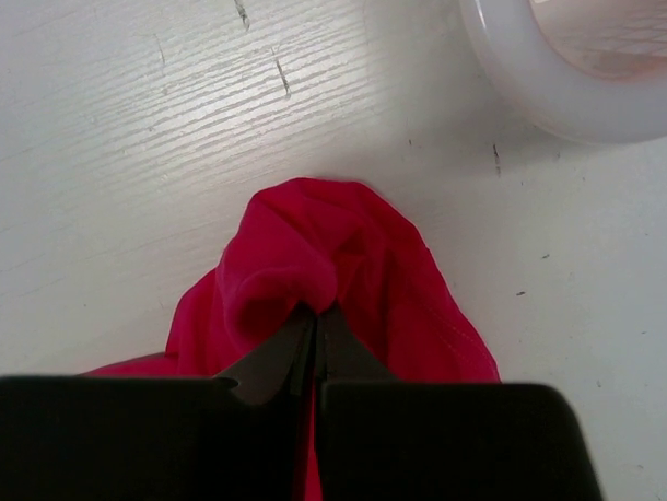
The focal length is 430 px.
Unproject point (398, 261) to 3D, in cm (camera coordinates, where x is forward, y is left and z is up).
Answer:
(20.0, -3.0, -0.5)

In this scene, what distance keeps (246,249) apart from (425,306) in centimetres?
9.0

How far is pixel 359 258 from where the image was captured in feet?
0.639

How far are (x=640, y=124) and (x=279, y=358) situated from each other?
94 millimetres

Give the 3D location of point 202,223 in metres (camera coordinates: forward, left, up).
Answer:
(0.202, 0.062, 0.013)

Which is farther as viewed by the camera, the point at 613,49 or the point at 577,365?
the point at 577,365

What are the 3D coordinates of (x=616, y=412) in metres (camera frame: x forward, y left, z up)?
(0.237, -0.160, -0.092)

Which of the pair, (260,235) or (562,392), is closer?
(260,235)

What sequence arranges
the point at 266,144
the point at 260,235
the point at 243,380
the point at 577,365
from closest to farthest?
the point at 243,380, the point at 260,235, the point at 266,144, the point at 577,365

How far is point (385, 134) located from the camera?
19.4cm

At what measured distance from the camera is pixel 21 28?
17.9cm

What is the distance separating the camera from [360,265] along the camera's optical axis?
19.5cm

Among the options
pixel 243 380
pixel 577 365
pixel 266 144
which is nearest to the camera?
pixel 243 380

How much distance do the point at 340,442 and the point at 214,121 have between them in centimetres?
18.3

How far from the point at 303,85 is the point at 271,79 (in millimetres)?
14

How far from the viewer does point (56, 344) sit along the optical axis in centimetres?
21.7

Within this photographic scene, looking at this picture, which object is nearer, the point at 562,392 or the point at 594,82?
the point at 594,82

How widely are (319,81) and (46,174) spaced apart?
5.15 inches

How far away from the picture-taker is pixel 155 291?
0.211m

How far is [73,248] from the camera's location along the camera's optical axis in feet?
0.670

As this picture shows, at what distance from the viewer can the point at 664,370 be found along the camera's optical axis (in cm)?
23.0

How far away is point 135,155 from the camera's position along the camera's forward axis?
0.635 ft

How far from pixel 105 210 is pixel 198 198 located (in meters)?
0.044
